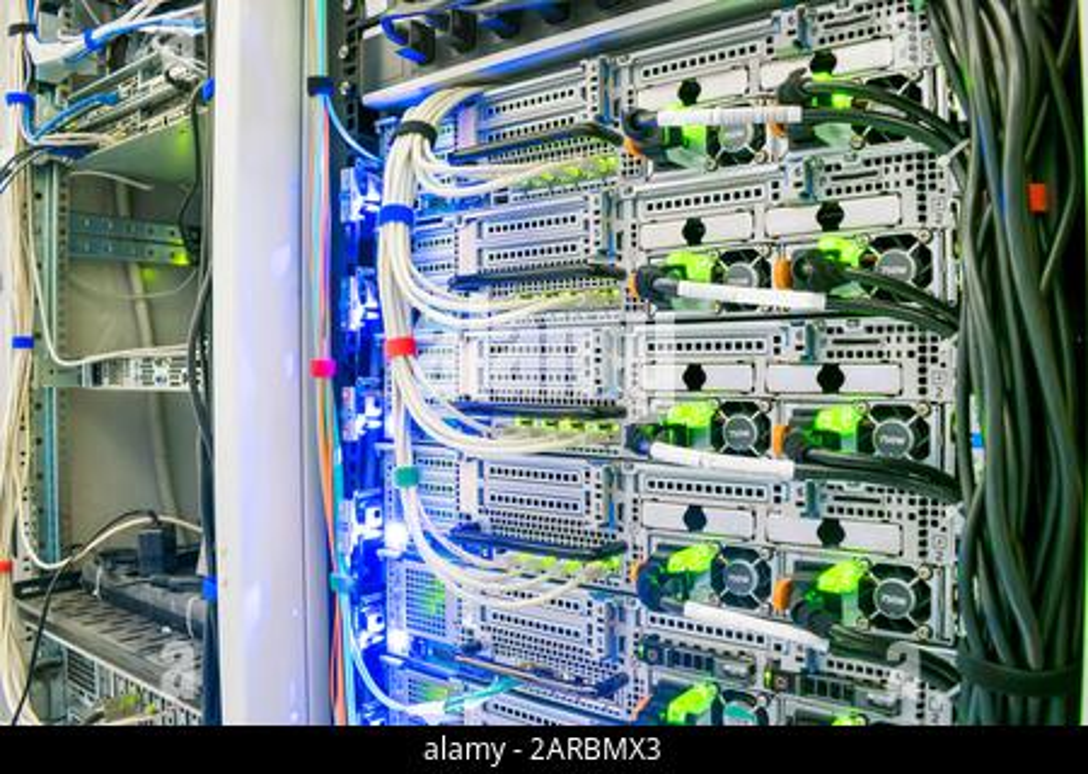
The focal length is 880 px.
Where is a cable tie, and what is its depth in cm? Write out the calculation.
Pixel: (1019, 678)
Endpoints: (956, 666), (1077, 688)
Apparent size = √((1077 - 956)² + (688 - 666)²) = 123 px
Real size ≈ 7.0 cm
Depth = focal length · real size / apparent size = 880 · 7.0 / 123 = 50.1 cm
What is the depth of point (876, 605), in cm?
61.4
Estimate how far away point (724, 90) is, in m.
0.678
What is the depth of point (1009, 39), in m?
0.528
